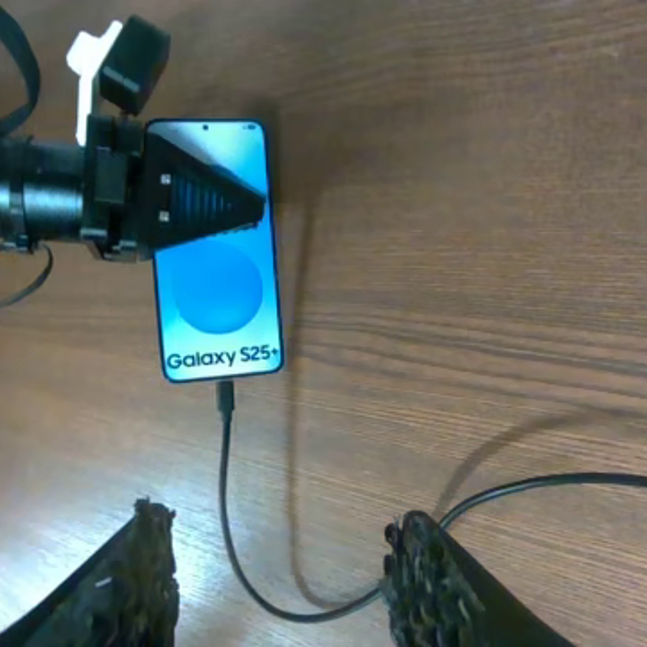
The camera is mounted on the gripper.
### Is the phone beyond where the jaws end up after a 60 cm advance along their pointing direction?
no

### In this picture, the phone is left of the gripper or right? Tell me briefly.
Left, that's it.

